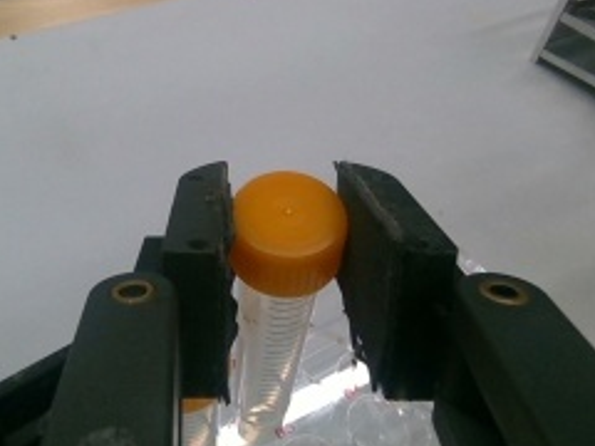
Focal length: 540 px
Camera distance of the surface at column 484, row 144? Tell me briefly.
Close to 14.1 inches.
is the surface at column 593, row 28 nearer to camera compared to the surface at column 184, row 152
no
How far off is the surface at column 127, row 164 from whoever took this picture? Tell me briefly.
Around 12.1 inches.
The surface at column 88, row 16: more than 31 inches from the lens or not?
no
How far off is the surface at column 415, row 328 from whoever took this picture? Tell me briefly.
Maybe 3.3 inches.
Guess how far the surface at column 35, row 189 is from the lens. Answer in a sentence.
I'd say 11.3 inches.
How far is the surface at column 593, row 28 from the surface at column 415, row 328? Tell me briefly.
About 14.8 inches, straight-line.
